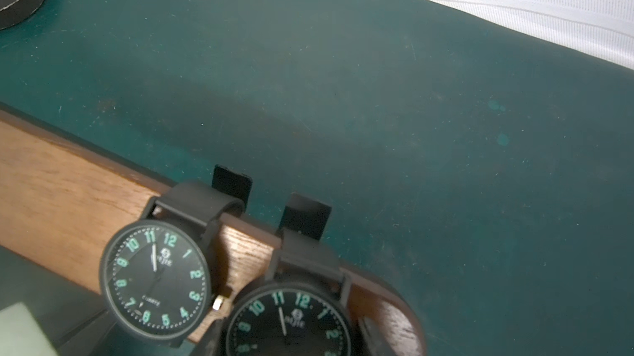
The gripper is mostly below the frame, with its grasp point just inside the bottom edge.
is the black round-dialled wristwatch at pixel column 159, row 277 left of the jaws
yep

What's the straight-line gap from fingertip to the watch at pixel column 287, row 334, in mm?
10

